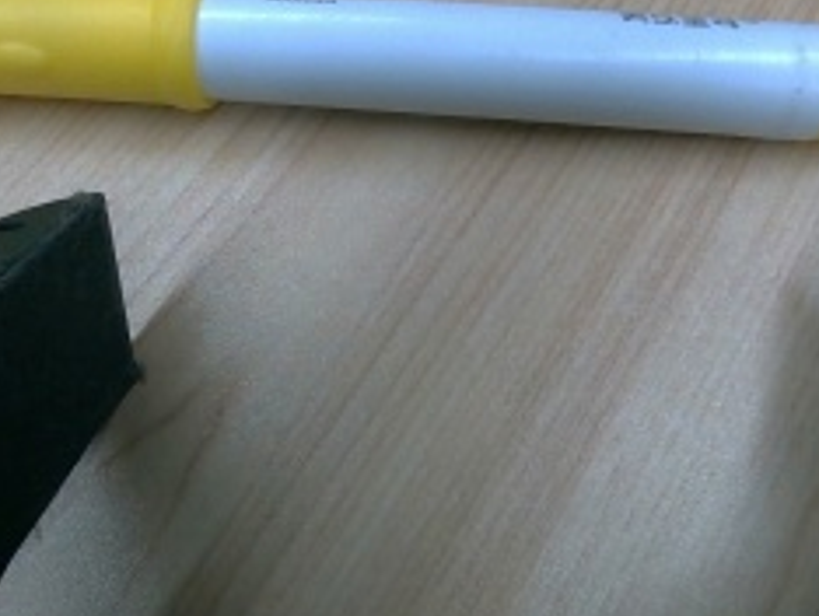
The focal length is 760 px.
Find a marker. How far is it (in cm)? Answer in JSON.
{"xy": [190, 43], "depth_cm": 9.5}
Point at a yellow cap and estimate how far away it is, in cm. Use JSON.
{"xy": [22, 33], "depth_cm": 9.5}
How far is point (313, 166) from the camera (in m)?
0.105
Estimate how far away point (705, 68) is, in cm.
9.5
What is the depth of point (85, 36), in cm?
9.5
